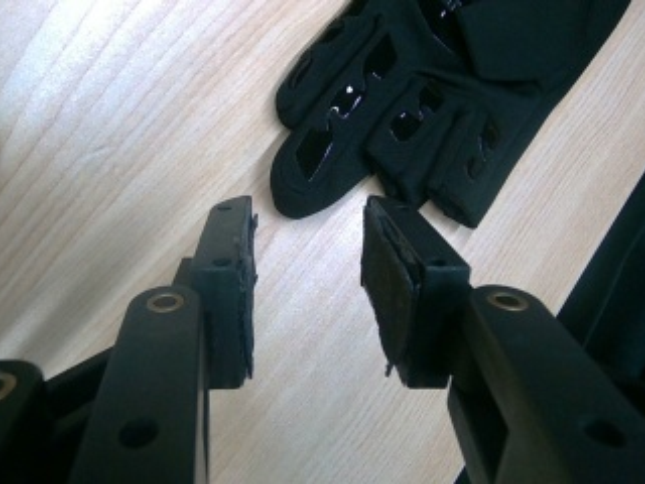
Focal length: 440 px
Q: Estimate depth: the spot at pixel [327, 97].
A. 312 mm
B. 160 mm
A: B
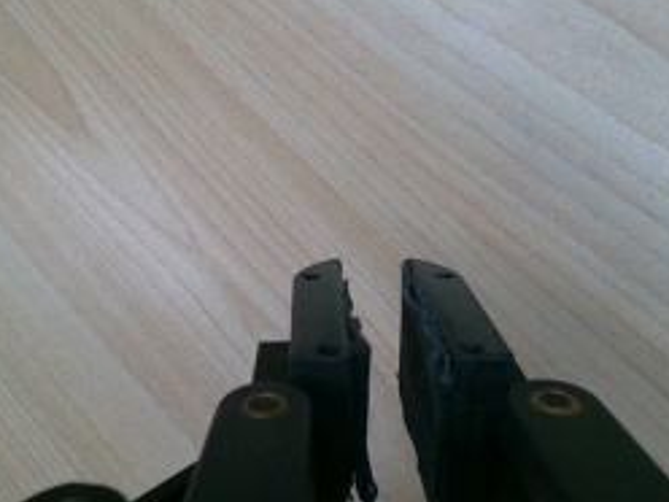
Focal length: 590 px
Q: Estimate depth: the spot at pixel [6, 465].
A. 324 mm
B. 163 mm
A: B
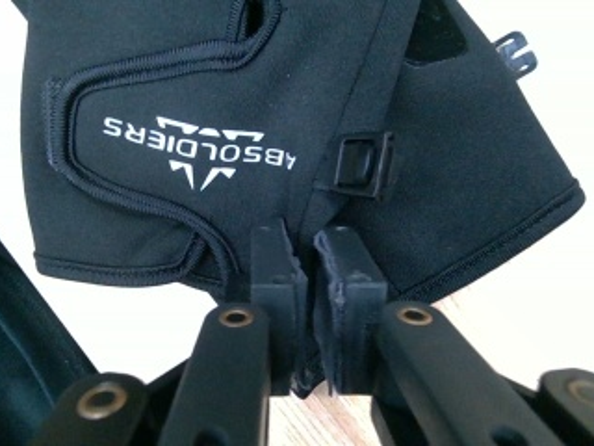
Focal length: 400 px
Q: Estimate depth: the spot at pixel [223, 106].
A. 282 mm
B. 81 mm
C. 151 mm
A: B
